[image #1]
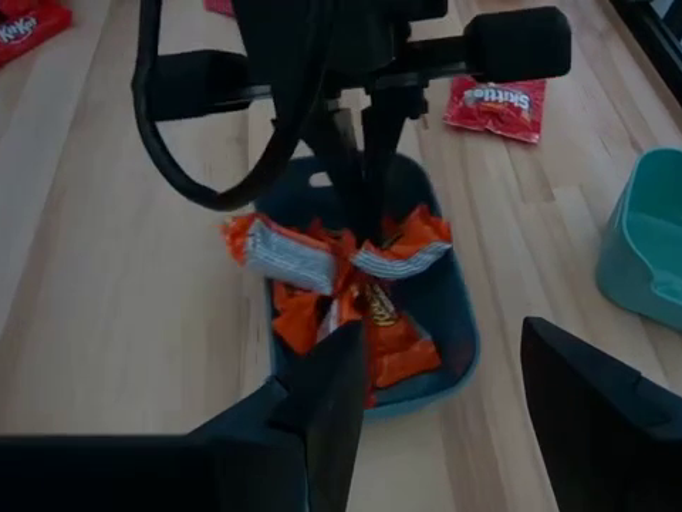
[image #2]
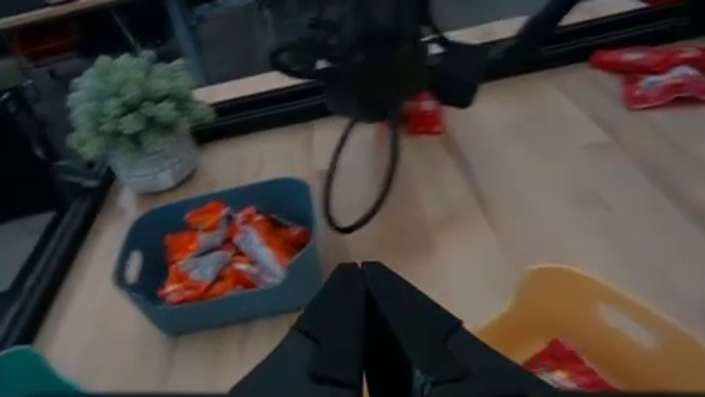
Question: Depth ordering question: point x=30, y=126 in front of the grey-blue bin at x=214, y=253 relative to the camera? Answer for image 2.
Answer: nope

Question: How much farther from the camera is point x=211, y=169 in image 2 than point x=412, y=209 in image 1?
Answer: 0.288m

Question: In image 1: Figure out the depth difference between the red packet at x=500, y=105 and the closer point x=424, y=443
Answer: 0.126m

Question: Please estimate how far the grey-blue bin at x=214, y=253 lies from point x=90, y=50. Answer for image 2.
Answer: 2.902m

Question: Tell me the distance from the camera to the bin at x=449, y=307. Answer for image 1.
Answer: 0.246m

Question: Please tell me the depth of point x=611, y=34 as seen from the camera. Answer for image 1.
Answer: 0.450m

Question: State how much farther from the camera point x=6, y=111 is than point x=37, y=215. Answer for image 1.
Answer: 0.057m

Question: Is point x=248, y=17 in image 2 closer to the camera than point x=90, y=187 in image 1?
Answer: nope

